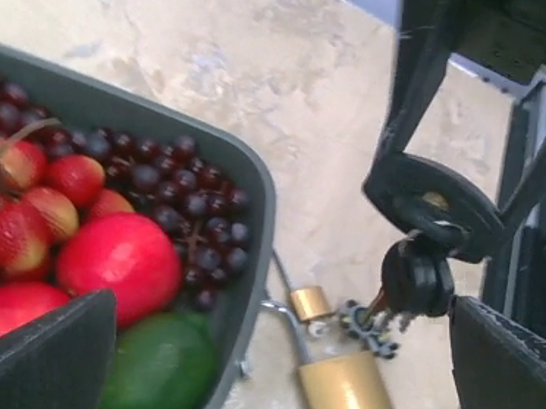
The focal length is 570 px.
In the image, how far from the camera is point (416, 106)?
242 millimetres

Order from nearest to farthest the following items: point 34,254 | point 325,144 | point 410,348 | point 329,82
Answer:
point 34,254 → point 410,348 → point 325,144 → point 329,82

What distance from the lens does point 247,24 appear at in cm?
64.5

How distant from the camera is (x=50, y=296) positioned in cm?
34.9

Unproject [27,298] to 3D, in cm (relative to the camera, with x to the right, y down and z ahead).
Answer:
(-14.3, 5.5, 34.0)

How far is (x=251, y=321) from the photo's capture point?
0.386 m

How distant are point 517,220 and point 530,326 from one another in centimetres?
35.7

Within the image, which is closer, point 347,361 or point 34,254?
point 34,254

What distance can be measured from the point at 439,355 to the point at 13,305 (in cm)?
34.0

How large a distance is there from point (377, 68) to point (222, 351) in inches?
16.46

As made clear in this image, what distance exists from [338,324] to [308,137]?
20.0 centimetres

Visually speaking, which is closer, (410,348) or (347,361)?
(347,361)

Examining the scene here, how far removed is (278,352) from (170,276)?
4.57 inches

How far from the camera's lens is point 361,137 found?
60.4cm

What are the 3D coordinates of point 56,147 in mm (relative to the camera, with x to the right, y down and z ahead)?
(-161, -43, 438)

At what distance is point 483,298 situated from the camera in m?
0.541

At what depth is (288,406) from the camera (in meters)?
0.425

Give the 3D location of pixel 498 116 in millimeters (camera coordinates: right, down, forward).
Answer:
(284, -111, 704)

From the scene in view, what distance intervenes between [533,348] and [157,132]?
401 mm

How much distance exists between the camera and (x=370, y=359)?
450 millimetres

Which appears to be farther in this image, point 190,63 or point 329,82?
point 329,82

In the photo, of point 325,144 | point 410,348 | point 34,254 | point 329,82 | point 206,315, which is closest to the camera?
point 34,254

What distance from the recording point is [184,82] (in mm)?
567
